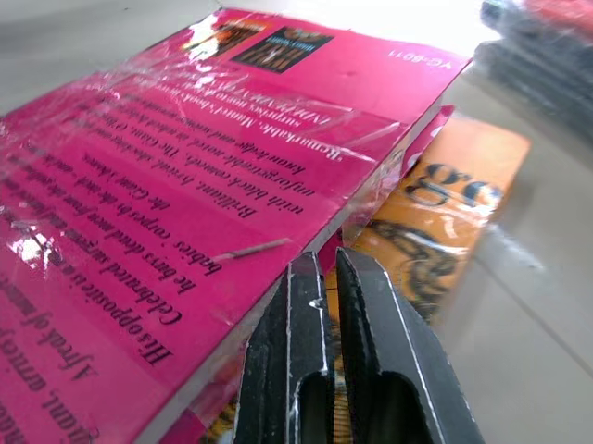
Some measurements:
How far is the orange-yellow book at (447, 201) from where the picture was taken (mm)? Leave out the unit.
147
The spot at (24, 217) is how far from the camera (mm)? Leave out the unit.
127
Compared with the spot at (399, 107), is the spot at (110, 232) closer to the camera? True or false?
True
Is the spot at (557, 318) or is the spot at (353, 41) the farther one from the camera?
spot at (353, 41)
